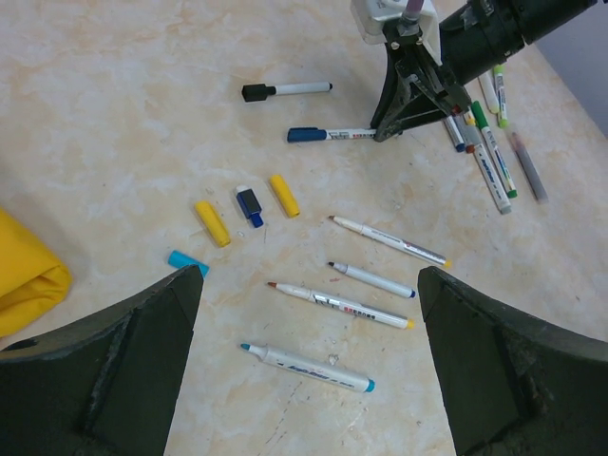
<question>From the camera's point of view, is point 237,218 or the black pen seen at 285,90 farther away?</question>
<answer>Probably the black pen seen at 285,90.</answer>
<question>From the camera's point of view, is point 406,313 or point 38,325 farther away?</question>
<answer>Probably point 406,313.</answer>
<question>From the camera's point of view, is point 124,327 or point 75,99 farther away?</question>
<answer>Probably point 75,99.</answer>
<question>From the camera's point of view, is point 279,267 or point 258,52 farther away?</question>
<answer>Probably point 258,52.</answer>
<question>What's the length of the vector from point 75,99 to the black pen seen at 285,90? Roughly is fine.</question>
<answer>Straight line: 8 inches.</answer>
